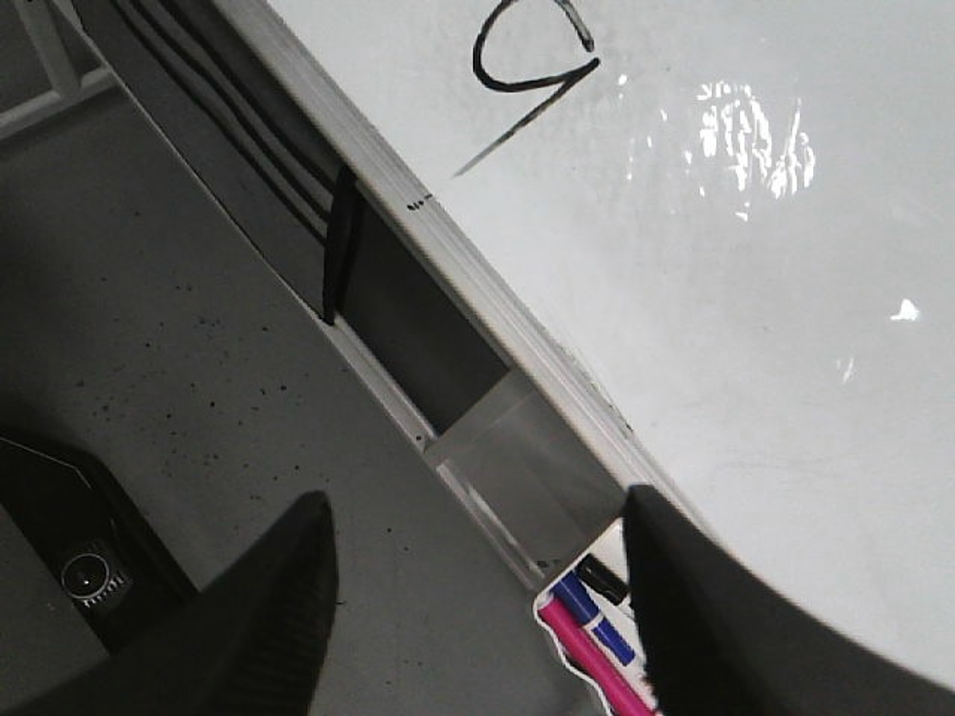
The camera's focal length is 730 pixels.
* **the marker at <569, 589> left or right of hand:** right
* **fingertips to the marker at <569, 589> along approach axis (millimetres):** 254
